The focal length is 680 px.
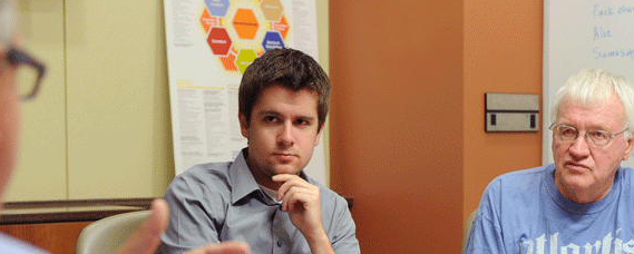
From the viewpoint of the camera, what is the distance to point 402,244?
2.86m

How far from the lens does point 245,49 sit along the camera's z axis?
3.00 m

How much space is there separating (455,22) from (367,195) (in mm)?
927

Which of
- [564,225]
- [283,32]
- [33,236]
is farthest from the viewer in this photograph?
[283,32]

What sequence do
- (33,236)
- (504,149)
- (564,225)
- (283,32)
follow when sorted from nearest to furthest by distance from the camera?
(564,225), (33,236), (504,149), (283,32)

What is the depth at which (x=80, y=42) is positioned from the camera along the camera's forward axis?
8.86 ft

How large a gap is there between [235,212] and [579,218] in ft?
2.75

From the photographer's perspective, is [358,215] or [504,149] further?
[358,215]

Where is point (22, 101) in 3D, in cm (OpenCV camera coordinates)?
(-21, -2, 50)

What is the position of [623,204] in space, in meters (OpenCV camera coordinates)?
(0.74, 0.19, 1.64)

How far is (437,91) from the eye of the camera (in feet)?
8.72

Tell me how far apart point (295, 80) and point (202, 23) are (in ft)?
4.27

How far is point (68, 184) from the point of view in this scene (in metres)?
2.70

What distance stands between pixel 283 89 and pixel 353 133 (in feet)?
4.89

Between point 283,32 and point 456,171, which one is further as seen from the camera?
point 283,32

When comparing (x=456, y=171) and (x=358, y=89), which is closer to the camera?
(x=456, y=171)

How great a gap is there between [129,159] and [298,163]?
1318mm

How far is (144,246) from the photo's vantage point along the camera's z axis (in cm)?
59

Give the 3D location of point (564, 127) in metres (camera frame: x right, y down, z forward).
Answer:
(0.61, 0.00, 1.67)

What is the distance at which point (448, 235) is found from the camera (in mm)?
2593

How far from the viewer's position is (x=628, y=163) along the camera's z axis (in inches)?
93.1

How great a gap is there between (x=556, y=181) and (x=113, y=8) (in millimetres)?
1888

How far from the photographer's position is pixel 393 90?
291 cm
